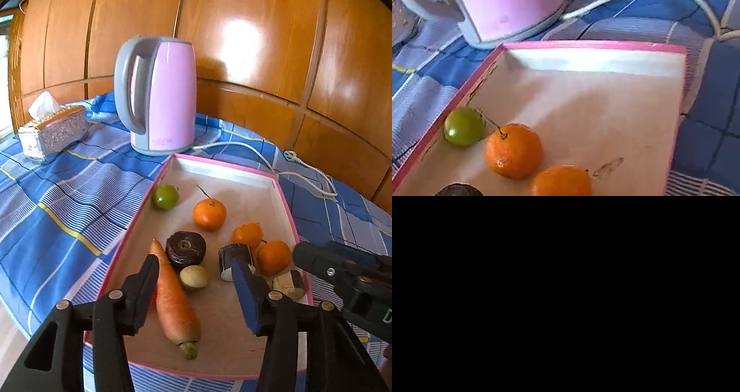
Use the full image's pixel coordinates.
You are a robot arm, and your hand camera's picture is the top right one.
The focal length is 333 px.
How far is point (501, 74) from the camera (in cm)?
32.6
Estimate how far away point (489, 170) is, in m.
0.250
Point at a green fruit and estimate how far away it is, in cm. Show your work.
Pixel: (464, 127)
Edges: (442, 127), (486, 127)
Apparent span = 486 - 442 = 44 px
True span ≈ 3.6 cm
Distance = focal length × true span / apparent span = 333 × 3.6 / 44 = 27.2 cm
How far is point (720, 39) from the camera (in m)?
0.271
